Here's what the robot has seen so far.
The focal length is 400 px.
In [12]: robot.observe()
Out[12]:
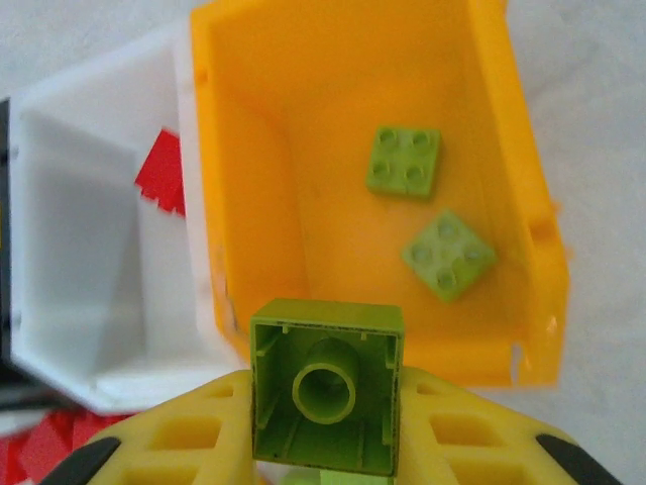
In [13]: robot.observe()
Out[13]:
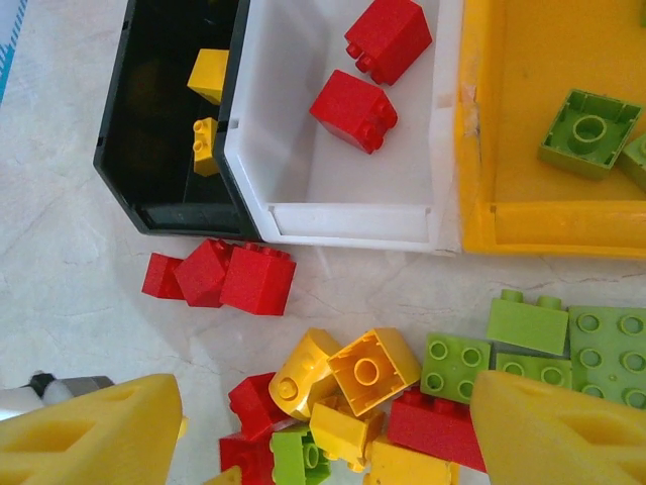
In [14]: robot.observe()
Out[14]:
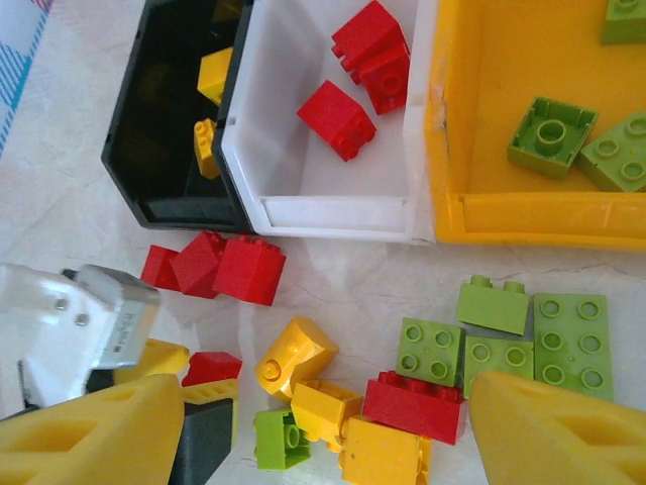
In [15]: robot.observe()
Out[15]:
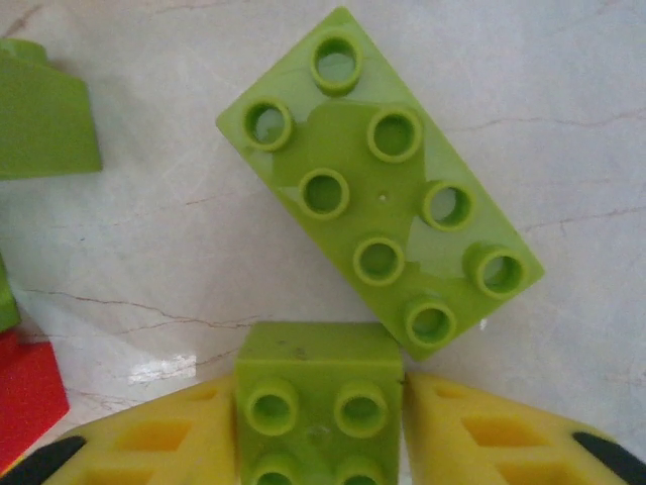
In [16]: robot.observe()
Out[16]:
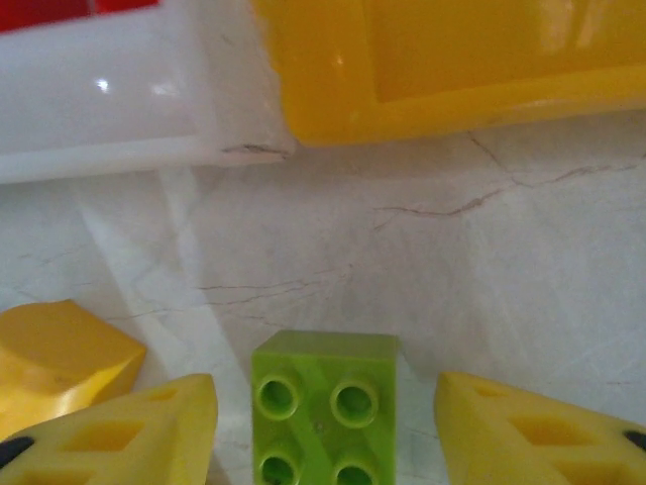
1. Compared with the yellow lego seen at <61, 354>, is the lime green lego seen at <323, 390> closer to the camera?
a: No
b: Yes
b: Yes
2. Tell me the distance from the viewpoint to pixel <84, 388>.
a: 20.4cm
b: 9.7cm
b: 9.7cm
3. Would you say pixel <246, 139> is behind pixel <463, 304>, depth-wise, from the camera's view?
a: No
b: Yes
a: No
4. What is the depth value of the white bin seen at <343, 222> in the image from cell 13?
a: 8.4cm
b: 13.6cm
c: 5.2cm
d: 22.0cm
d: 22.0cm
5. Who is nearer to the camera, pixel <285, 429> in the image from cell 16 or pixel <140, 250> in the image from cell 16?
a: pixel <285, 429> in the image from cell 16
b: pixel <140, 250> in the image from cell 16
a: pixel <285, 429> in the image from cell 16
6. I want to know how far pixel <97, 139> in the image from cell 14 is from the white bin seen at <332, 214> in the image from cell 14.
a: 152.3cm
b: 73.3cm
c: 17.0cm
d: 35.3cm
d: 35.3cm
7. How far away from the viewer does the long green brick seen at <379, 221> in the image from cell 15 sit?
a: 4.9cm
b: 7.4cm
b: 7.4cm
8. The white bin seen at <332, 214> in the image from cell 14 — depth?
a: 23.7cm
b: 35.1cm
a: 23.7cm
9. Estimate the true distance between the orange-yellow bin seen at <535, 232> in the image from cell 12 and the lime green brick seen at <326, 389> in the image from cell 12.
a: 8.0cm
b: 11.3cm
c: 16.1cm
a: 8.0cm
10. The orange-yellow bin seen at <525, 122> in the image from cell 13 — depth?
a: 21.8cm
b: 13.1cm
a: 21.8cm
